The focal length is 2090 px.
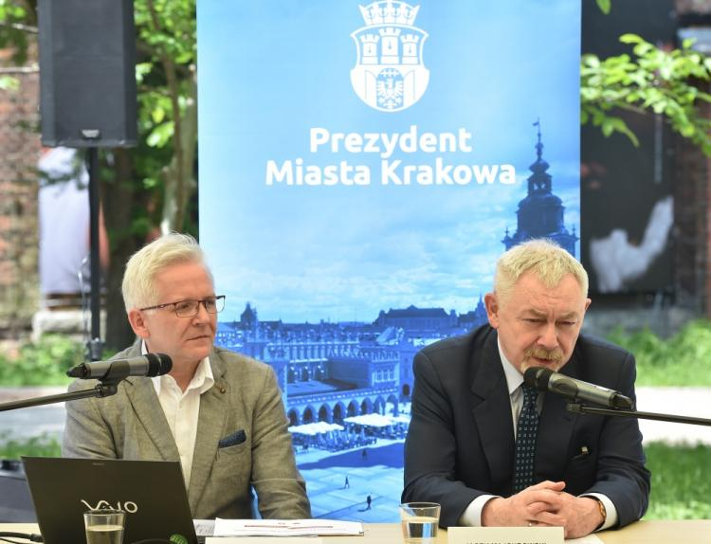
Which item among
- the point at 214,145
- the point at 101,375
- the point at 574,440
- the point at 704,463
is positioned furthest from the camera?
the point at 704,463

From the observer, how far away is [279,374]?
8.18m

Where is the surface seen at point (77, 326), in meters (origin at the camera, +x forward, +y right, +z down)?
(21.56, -2.88, 0.56)

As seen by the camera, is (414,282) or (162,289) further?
(414,282)

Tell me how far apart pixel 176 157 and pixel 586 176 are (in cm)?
811

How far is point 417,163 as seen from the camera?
27.0ft

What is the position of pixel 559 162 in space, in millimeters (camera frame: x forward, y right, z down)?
(8274, 810, -434)

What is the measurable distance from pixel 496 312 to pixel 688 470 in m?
7.89

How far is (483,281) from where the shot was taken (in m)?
8.27

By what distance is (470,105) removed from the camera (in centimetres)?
827

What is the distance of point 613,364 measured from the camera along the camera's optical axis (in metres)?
6.10

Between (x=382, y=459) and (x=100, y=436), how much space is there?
2.30 m

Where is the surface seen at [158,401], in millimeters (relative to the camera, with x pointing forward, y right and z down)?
(6120, -577, 380)

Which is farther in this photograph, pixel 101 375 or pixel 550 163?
pixel 550 163

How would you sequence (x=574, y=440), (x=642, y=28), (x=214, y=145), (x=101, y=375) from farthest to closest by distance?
(x=642, y=28)
(x=214, y=145)
(x=574, y=440)
(x=101, y=375)

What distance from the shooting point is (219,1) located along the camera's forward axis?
26.9 feet

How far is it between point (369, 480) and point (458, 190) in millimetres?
1193

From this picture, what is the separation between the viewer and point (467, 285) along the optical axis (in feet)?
27.1

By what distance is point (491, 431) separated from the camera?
5.97 meters

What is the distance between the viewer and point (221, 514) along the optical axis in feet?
20.0

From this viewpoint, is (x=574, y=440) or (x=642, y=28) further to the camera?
(x=642, y=28)

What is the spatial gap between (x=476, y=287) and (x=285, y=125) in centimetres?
99

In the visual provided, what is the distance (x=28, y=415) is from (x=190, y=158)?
4.30 metres
